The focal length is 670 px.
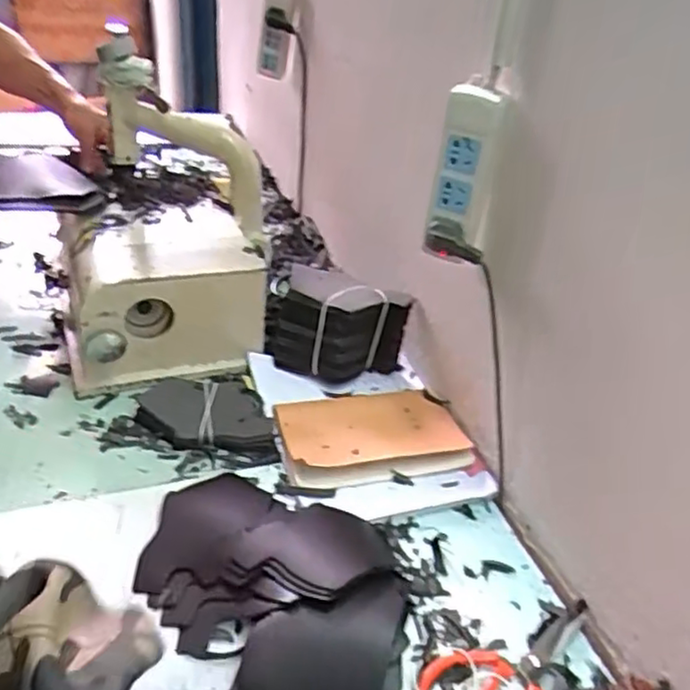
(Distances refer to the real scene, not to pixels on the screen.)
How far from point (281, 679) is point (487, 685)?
170 millimetres

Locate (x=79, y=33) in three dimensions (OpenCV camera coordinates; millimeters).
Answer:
(-945, -1111, 2394)

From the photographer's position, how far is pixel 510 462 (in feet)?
2.377

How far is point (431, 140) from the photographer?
114.6 centimetres

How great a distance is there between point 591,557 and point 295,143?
3.113 ft

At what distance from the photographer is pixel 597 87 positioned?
60.4 centimetres

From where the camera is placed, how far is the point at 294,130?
1.267m

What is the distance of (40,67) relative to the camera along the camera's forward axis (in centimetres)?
94.1

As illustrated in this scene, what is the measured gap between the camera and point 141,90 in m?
0.826

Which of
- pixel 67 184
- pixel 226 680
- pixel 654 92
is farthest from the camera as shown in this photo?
pixel 67 184

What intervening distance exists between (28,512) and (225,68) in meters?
1.123

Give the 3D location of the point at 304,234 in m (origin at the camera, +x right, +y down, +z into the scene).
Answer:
(-0.071, -0.192, 1.172)

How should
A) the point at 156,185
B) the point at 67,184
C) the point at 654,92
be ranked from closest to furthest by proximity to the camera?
the point at 654,92
the point at 67,184
the point at 156,185

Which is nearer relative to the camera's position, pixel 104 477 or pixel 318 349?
pixel 104 477

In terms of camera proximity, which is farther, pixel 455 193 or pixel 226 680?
pixel 455 193

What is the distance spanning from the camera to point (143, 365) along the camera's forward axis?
82.1 centimetres

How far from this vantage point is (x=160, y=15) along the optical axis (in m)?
2.516

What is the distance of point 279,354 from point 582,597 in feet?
1.477

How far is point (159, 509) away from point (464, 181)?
43.7 cm

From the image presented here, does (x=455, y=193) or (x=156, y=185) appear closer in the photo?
(x=455, y=193)

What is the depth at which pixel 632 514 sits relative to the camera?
1.986 feet

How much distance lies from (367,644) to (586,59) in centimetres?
53.1

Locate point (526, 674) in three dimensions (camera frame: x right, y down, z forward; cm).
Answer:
(15.1, 27.5, 56.0)
